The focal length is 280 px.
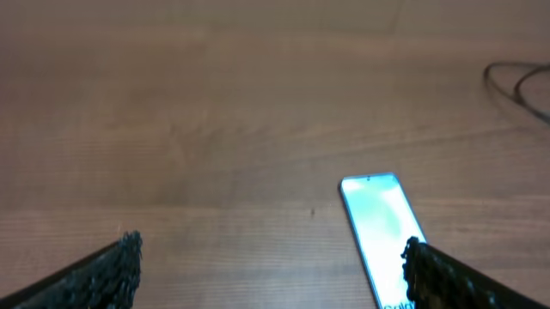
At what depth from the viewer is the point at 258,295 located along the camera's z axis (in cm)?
26.4

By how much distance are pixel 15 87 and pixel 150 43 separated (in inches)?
8.27

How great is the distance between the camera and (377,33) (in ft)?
1.85

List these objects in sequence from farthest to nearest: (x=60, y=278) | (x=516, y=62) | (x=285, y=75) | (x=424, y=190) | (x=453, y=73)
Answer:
(x=516, y=62)
(x=453, y=73)
(x=285, y=75)
(x=424, y=190)
(x=60, y=278)

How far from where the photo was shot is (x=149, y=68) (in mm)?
455

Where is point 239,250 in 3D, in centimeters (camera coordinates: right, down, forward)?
(-3.8, 9.8, 28.8)

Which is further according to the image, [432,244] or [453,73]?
[453,73]

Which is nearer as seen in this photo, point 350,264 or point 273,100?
point 350,264

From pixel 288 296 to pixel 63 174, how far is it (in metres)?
0.29

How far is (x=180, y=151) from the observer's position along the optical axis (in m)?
0.36

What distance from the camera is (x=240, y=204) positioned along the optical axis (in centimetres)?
31.9

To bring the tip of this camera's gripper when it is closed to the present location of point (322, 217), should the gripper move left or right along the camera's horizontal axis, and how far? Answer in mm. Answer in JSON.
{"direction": "right", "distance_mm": 54}

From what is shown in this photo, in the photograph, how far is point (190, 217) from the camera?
0.31m

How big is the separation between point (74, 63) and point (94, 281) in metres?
0.51

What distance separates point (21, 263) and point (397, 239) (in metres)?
0.38

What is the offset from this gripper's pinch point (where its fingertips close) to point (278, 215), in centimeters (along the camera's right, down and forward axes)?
(0.4, 3.3, 22.0)

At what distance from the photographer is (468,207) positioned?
0.34 meters

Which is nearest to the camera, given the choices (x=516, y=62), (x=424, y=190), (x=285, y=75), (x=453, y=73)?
(x=424, y=190)

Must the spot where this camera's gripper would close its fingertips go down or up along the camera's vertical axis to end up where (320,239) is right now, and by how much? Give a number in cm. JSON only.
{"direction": "down", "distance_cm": 5.7}

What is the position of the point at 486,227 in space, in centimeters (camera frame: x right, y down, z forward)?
(24.6, 8.4, 32.3)

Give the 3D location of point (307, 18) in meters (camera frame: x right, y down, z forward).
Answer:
(0.060, -0.263, 0.534)

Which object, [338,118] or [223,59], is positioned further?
[223,59]

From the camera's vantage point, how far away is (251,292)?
0.27 metres

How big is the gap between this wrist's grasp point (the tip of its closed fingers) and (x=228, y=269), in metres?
0.20

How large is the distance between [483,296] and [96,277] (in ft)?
0.32

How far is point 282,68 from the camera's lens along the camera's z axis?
47.5 centimetres

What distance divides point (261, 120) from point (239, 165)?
82 mm
